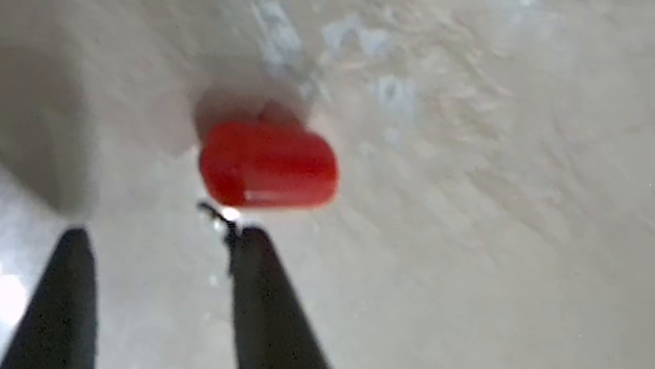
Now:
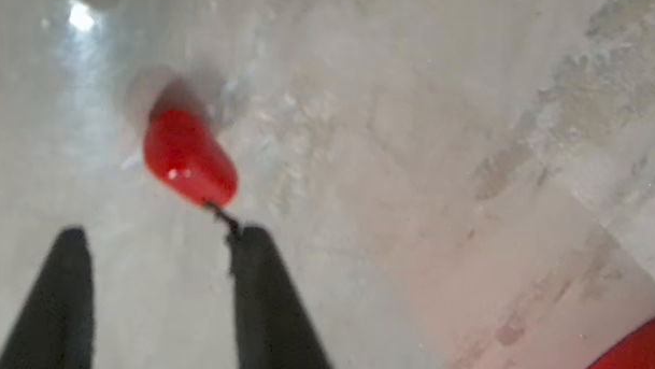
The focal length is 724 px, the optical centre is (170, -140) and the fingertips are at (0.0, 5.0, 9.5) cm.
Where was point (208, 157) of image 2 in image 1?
[281, 155]
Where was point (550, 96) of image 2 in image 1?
out of view
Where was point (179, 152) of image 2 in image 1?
[226, 172]
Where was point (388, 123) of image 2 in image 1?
out of view
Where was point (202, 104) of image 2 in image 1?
[260, 96]
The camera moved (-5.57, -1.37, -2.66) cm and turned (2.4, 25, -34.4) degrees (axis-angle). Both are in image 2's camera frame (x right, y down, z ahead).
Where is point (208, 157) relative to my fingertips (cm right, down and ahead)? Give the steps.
Same point in image 1: (281, 155)
Lens distortion: small
Corrected for the turn = (281, 155) rotated by (-2.4, -25, 34.4) degrees = (-244, 129)
Parallax in x = -244 - 208 = -452 px
Pixels from centre = -244 - 170 = -414 px
Depth = (focal length * move right - pixels from centre * move ahead) / parallax = (724 * (-5.57) - (-414) * (-2.66)) / (-452) = (-4032.68 - 1101.24) / (-452) = -5133.92 / (-452) = 11.4 cm
Right of the camera ~ 0.6 cm
Down from the camera ~ 4.4 cm
From the fingertips = (right, down, depth) - fingertips = (0.6, 4.4, 11.4) - (0.0, 5.0, 9.5) = (0.6, -0.6, 1.9) cm
Between the fingers? no
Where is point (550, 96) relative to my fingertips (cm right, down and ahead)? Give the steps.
Same point in image 1: out of view, so can't triangulate
Estimated depth ~ 17.5 cm
Right of the camera ~ 9.2 cm
Down from the camera ~ 5.4 cm
From the fingertips = (right, down, depth) - fingertips = (9.2, 5.4, 17.5) - (0.0, 5.0, 9.5) = (9.2, 0.4, 8.0) cm
Between the fingers? no
